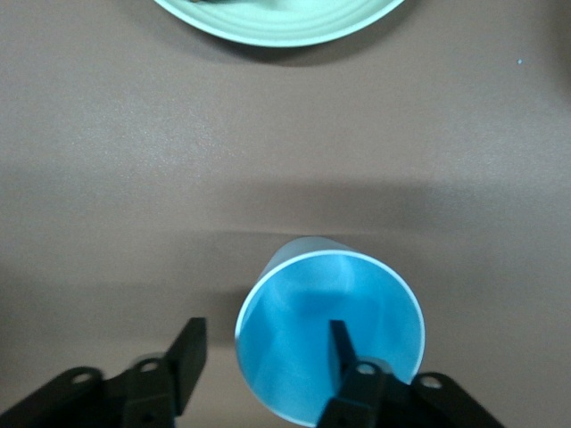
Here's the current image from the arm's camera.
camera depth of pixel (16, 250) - 21.1 cm.
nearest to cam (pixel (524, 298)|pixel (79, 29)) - Pixel (79, 29).
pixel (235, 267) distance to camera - 21.7 cm.
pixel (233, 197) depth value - 21.1 cm.
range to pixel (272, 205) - 21.3 cm.
